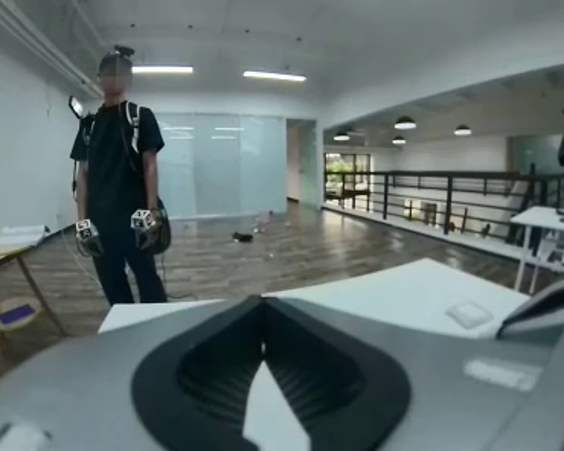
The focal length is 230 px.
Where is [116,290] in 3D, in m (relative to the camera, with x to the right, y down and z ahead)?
(-0.885, 0.383, 1.073)

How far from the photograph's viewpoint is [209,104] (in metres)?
3.884

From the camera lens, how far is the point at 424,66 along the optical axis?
2.497 m

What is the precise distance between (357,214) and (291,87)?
2.987 meters

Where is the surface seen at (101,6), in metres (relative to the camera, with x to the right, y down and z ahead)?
(-2.344, -2.841, 1.654)

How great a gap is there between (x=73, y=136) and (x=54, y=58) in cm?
158.9

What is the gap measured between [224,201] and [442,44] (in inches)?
171.52

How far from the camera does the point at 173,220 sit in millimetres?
4087

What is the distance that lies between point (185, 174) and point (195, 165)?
0.269m

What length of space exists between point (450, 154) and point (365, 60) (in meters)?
2.620

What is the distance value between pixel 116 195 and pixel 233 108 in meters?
3.784

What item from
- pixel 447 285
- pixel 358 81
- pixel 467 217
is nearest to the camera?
pixel 447 285

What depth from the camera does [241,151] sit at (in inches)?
169.67

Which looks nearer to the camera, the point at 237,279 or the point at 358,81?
the point at 237,279

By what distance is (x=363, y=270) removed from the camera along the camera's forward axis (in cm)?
221.6

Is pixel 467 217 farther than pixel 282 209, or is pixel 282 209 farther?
pixel 282 209

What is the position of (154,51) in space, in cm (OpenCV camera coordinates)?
(-215.0, -297.0, 289.9)

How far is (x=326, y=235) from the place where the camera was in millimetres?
3320

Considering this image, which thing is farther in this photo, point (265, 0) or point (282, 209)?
point (282, 209)

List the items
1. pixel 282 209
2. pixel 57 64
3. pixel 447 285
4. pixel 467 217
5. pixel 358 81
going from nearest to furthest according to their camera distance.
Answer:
pixel 447 285
pixel 57 64
pixel 467 217
pixel 358 81
pixel 282 209

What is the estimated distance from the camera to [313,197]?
526.9cm

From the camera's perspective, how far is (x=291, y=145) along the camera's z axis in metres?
5.525

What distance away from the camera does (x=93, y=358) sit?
5.1 cm
